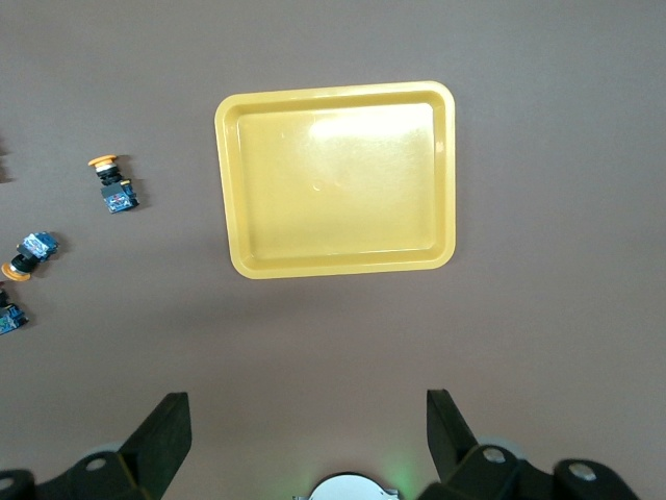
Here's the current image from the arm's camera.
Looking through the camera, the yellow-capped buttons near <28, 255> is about 0.603 m away.
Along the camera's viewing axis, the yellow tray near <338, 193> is 0.601 m out.
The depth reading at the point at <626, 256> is 0.611 m.
